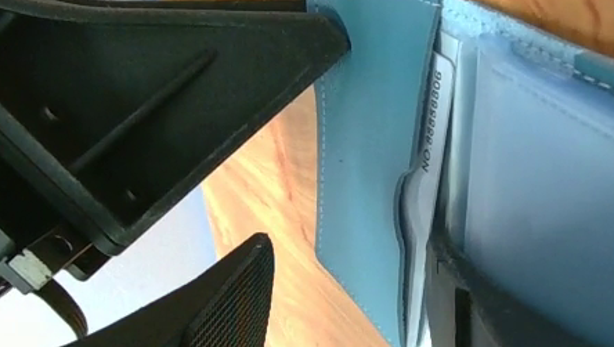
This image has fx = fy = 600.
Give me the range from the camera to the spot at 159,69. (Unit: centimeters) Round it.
17 centimetres.

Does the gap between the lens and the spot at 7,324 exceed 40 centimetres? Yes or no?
Yes.

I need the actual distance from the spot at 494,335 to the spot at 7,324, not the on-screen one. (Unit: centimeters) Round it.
63 centimetres.

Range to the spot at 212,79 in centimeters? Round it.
17 centimetres.

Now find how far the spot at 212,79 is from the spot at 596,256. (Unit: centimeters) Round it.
11 centimetres.

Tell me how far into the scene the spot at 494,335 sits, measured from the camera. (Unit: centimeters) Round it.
8 centimetres.

